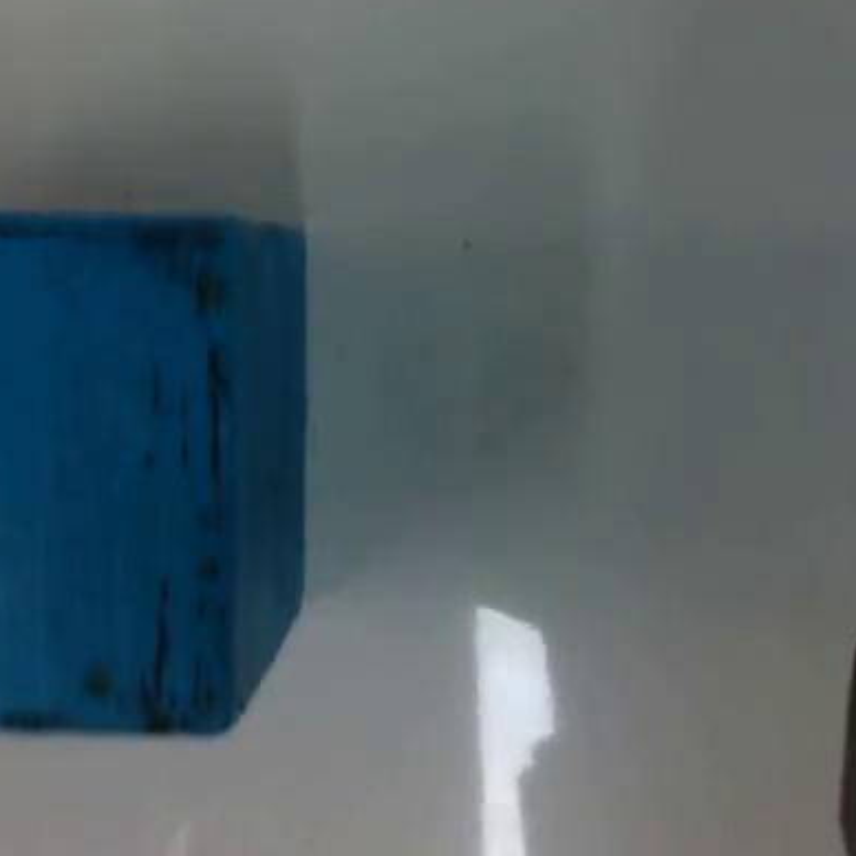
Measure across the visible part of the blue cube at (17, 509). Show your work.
True size ≈ 5.3 cm
Endpoints: (14, 728), (23, 214)
Size in pixels = √((23 - 14)² + (728 - 214)²) = 514 px
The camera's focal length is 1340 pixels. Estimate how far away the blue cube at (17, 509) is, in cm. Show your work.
Distance from the camera = focal length · true size / size in pixels = 1340 · 5.3 / 514 = 13.8 cm
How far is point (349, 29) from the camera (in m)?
0.186
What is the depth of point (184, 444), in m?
0.138
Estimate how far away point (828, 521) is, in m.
0.184
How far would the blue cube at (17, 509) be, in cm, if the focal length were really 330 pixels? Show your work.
Distance from the camera = focal length · true size / size in pixels = 330 · 5.3 / 514 = 3.4 cm
